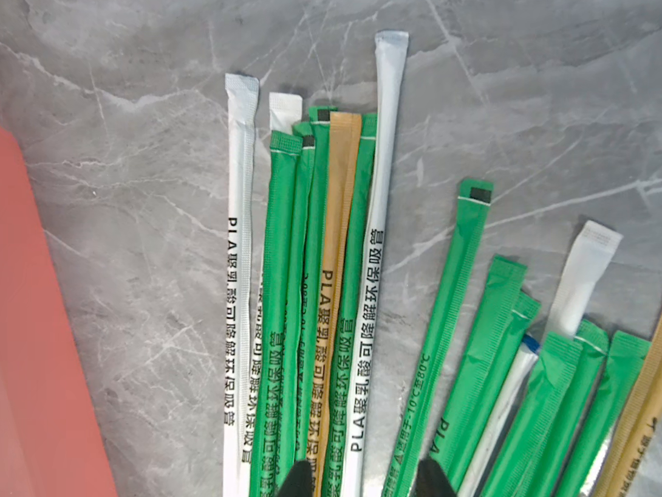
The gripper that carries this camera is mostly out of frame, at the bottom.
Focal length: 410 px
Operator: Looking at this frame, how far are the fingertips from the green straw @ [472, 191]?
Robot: 115 millimeters away.
